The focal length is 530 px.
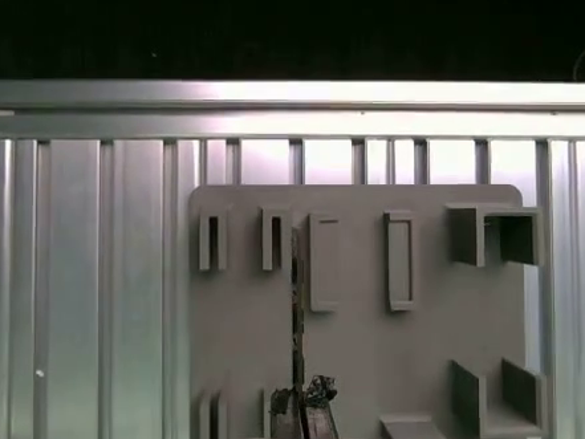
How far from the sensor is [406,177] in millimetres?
335

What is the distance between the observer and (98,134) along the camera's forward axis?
1.046 ft

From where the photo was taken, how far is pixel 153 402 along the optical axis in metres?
0.33

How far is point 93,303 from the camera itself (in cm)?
32.0

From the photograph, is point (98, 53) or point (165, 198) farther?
point (98, 53)

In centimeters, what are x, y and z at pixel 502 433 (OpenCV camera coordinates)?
(11.3, 11.6, 29.6)

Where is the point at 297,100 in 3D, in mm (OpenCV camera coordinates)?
(3, -75, 327)

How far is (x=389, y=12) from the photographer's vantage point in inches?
44.33

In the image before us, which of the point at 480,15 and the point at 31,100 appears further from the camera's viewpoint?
the point at 480,15

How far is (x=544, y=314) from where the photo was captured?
0.34 m

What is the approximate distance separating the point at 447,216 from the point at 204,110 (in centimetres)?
16.5

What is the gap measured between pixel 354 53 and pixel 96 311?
0.94 m

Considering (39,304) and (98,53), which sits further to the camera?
(98,53)

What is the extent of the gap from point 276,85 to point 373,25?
2.903 feet

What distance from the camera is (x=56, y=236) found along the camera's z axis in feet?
1.04

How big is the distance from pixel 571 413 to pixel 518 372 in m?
0.06

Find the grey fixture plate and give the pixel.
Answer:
(242,330)

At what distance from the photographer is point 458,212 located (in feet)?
1.05
